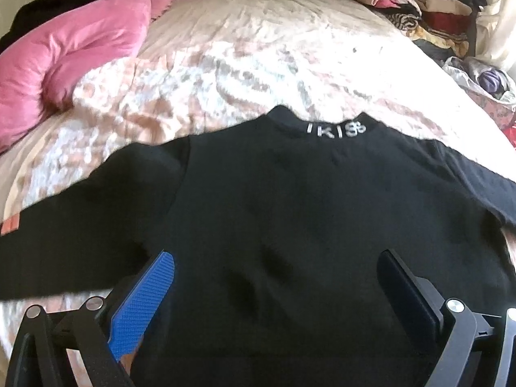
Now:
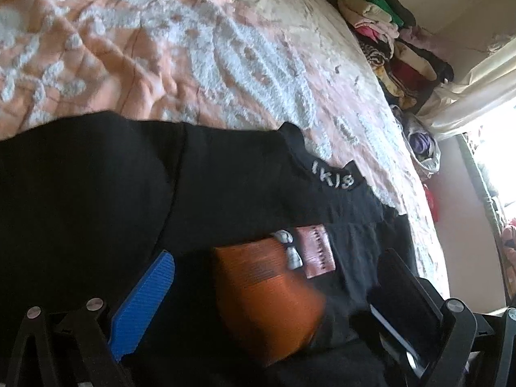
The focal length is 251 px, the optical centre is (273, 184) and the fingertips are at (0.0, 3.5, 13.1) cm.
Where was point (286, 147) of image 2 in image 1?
[272, 122]
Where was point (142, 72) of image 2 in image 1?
[161, 119]
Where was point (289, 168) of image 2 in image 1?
[279, 135]
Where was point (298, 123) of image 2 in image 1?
[301, 104]
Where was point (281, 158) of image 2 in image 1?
[270, 131]
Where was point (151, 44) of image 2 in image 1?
[166, 102]
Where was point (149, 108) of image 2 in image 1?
[169, 137]
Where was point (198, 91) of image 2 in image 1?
[205, 115]
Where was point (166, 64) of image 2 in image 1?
[180, 109]
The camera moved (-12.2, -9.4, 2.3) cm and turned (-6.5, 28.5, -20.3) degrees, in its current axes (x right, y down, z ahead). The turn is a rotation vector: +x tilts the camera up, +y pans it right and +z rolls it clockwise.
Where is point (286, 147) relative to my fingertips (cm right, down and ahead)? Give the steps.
In image 1: (272, 122)
Lens distortion: small
Without the rotation = (272, 122) rotated by (6.5, -28.5, 20.3) degrees = (168, 61)
Parallax in x = 168 - 286 = -118 px
Pixels from centre = 168 - 273 = -105 px
Depth = (focal length × move right - pixels from centre × move ahead) / parallax = (251 × (-12.2) - (-105) × 2.3) / (-118) = (-3062.2 - (-241.5)) / (-118) = -2820.7 / (-118) = 23.9 cm
Right of the camera = (x - centre x) × depth / focal length = (286 - 273) × 23.9 / 251 = 1.2 cm
Down from the camera = (y - centre y) × depth / focal length = (147 - 184) × 23.9 / 251 = -3.5 cm
Offset = (right, down, depth) - fingertips = (1.2, -3.5, 23.9) - (0.0, 3.5, 13.1) = (1.2, -7.0, 10.8) cm
Would closing now pinch that exact spot? no
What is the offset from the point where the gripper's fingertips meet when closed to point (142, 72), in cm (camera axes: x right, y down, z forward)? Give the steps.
In image 1: (161, 119)
Lens distortion: significant, but it mostly cancels in the depth
Without the rotation = (161, 119) rotated by (6.5, -28.5, 20.3) degrees = (-4, -35)
Parallax in x = -4 - 142 = -146 px
Pixels from centre = -4 - 273 = -277 px
Depth = (focal length × move right - pixels from centre × move ahead) / parallax = (251 × (-12.2) - (-277) × 2.3) / (-146) = (-3062.2 - (-637.1)) / (-146) = -2425.1 / (-146) = 16.6 cm
Right of the camera ≈ -10.4 cm
Down from the camera ≈ -8.9 cm
Offset = (right, down, depth) - fingertips = (-10.4, -8.9, 16.6) - (0.0, 3.5, 13.1) = (-10.4, -12.4, 3.5) cm
Would closing now pinch that exact spot? no
